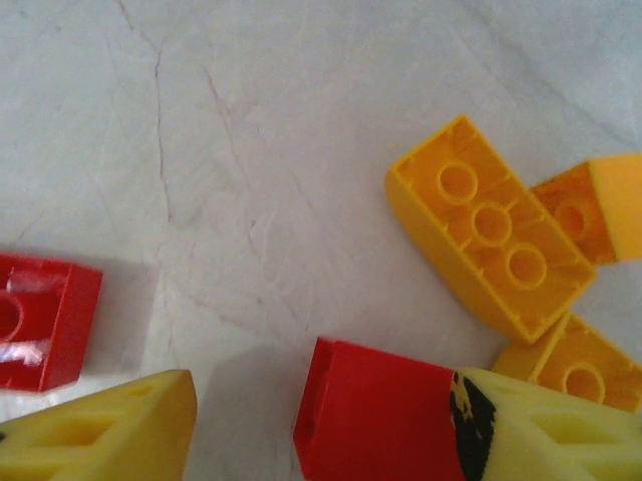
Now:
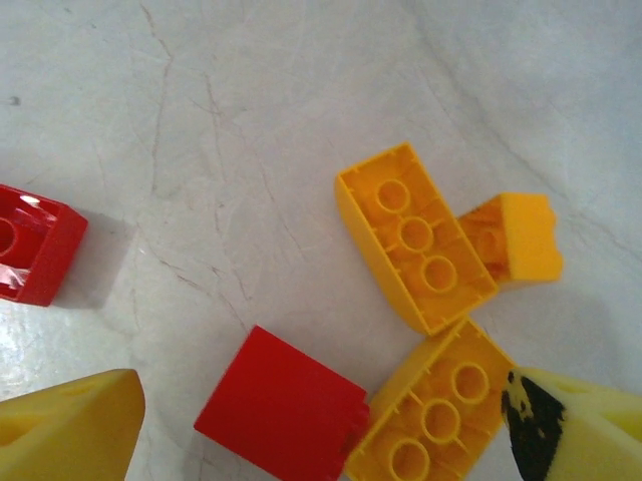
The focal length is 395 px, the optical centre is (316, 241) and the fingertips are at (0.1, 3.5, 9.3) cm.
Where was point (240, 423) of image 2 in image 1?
out of view
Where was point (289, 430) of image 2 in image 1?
out of view
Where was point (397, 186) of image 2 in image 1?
[462, 170]
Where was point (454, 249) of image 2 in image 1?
[538, 233]
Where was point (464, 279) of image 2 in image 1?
[556, 267]
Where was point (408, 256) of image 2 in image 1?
[488, 250]
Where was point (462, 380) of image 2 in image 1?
[574, 386]
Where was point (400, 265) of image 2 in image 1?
[481, 262]
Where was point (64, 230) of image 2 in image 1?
[78, 291]
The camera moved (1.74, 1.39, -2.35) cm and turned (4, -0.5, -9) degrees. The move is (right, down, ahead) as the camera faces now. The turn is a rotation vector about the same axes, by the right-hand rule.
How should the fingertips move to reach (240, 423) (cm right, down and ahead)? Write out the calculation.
Same point in image 1: out of view, so can't triangulate
Depth by eye ≈ 10.4 cm
Right of the camera = (x - centre x) · depth / focal length = (240 - 316) · 10.4 / 395 = -2.0 cm
Down from the camera = (y - centre y) · depth / focal length = (423 - 241) · 10.4 / 395 = 4.8 cm
Offset = (right, down, depth) - fingertips = (-2.0, 4.8, 10.4) - (0.1, 3.5, 9.3) = (-2.1, 1.3, 1.1) cm
Between the fingers? maybe
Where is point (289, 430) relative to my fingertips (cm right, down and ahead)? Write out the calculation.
Same point in image 1: out of view, so can't triangulate
Depth by eye ≈ 10.6 cm
Right of the camera = (x - centre x) · depth / focal length = (289 - 316) · 10.6 / 395 = -0.7 cm
Down from the camera = (y - centre y) · depth / focal length = (430 - 241) · 10.6 / 395 = 5.1 cm
Offset = (right, down, depth) - fingertips = (-0.7, 5.1, 10.6) - (0.1, 3.5, 9.3) = (-0.8, 1.6, 1.3) cm
Between the fingers? no
